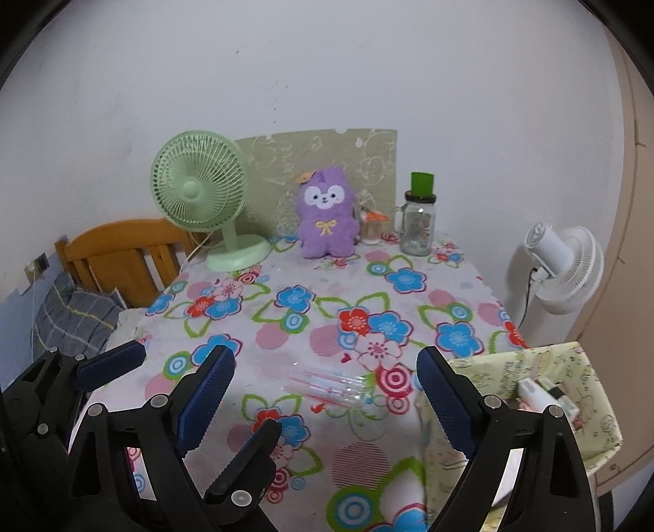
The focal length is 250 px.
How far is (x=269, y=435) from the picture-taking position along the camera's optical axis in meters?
0.09

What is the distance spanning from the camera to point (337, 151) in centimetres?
56.7

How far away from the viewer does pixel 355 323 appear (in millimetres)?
387

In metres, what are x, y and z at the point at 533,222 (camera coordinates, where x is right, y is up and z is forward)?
(0.687, 0.190, 0.602)

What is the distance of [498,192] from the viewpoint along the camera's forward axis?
574mm

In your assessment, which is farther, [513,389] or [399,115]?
[399,115]

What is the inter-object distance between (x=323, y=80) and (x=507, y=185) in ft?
1.91

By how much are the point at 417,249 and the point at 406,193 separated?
0.415 ft

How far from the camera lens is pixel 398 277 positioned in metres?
0.48

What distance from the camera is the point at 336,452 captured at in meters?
0.22

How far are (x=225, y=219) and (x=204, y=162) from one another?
131mm

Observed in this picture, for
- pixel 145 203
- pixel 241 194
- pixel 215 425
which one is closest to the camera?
pixel 215 425

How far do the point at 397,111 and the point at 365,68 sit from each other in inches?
5.44

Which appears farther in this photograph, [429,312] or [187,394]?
[429,312]

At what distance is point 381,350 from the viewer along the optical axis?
0.34 metres

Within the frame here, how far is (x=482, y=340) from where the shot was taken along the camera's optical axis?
326 millimetres

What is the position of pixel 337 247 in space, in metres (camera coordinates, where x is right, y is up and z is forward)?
(0.027, 0.073, 0.552)
